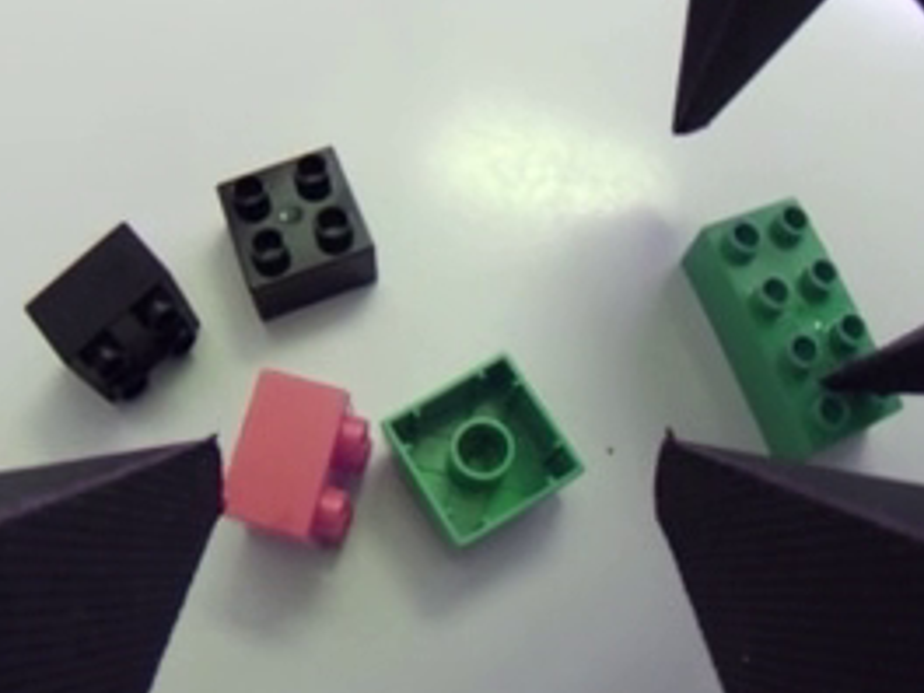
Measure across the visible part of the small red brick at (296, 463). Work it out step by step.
Actual size ≈ 3.2 cm
Opposite edges: (274, 537), (322, 383)
Apparent size = √((322 − 274)² + (537 − 383)²) = 161 px
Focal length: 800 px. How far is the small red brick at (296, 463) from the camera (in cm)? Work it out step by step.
Distance = focal length × actual size ÷ apparent size = 800 × 3.2 ÷ 161 = 15.9 cm
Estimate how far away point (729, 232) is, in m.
0.185
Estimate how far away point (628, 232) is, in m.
0.210
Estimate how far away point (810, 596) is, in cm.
7.2
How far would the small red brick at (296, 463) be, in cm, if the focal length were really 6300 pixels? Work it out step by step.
Distance = focal length × actual size ÷ apparent size = 6300 × 3.2 ÷ 161 = 125.2 cm
